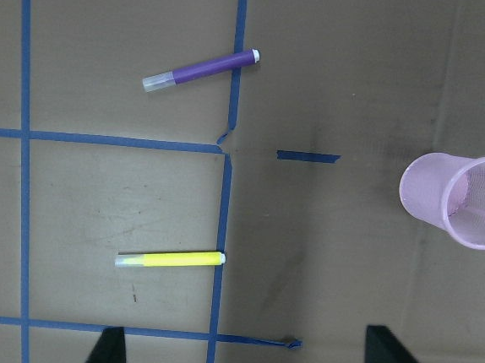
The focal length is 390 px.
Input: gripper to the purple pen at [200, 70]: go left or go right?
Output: left
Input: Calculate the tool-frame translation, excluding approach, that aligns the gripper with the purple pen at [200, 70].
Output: left: 3.1 centimetres, up: 16.1 centimetres
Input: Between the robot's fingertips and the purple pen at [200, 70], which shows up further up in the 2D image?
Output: the purple pen at [200, 70]
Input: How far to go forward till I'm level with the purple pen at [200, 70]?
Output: 29.6 centimetres
